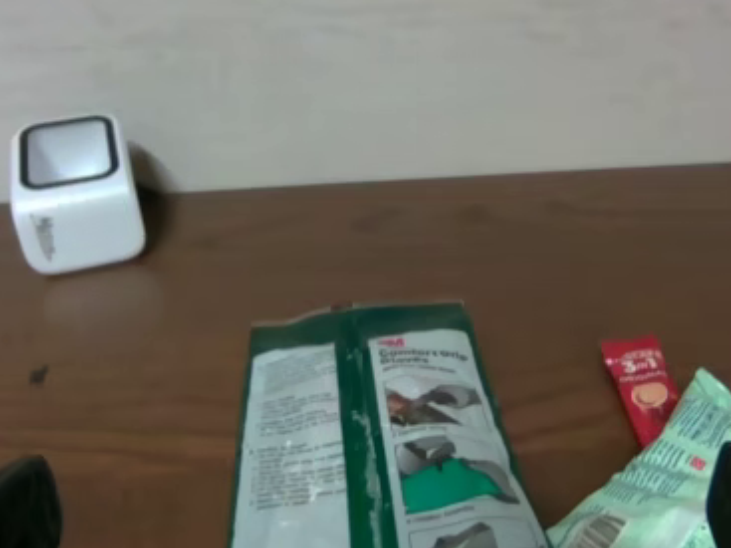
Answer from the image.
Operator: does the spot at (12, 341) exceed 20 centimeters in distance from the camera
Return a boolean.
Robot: true
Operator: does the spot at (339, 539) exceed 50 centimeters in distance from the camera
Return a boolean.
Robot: false
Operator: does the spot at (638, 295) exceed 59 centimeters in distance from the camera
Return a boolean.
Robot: false
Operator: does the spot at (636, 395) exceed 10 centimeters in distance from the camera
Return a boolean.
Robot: true
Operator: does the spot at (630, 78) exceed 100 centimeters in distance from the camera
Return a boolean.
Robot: false
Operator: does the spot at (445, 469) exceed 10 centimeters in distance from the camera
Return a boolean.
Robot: true
